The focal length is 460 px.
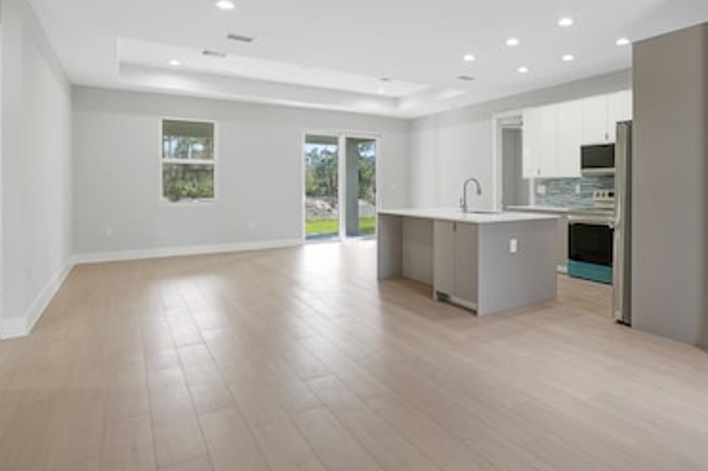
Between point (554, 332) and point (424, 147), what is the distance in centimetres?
670

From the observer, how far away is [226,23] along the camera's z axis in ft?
15.1

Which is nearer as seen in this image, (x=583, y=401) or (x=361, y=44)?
(x=583, y=401)

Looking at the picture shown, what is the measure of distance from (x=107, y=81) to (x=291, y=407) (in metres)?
6.66

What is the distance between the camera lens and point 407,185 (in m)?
10.2

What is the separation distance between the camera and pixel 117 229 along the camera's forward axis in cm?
816

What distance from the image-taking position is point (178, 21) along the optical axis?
4.62 meters

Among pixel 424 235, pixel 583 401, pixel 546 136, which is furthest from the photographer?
pixel 546 136

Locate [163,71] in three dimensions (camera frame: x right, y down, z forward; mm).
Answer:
(-2817, -2600, 7698)

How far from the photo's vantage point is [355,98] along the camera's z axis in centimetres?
896

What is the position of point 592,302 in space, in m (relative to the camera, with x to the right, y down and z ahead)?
(2.43, 0.68, 4.27)

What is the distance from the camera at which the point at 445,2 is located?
3631 millimetres

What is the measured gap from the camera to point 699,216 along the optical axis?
2.80 meters

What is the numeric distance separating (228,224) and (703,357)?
756 centimetres

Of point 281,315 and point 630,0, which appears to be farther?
point 281,315

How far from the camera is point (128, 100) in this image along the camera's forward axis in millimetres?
8089

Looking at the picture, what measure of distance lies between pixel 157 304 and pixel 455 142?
5.83 meters

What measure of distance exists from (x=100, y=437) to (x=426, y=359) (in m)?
1.74

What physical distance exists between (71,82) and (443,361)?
729cm

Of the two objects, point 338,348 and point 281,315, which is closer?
point 338,348

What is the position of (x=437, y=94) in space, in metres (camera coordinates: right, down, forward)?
(1.62, -2.63, 8.12)

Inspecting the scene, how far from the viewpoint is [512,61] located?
17.5ft

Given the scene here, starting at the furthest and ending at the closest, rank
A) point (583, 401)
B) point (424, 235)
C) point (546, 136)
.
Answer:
point (546, 136)
point (424, 235)
point (583, 401)
